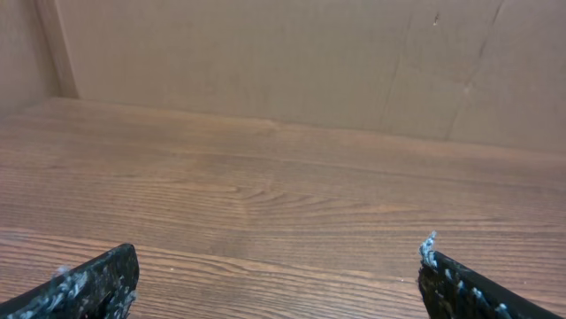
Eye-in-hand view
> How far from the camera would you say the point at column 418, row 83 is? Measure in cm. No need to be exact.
57
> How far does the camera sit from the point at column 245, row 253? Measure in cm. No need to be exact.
31
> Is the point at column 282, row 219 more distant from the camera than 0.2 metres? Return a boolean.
true
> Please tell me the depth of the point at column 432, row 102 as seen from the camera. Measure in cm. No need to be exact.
58
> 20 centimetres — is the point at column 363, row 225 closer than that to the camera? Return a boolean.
false
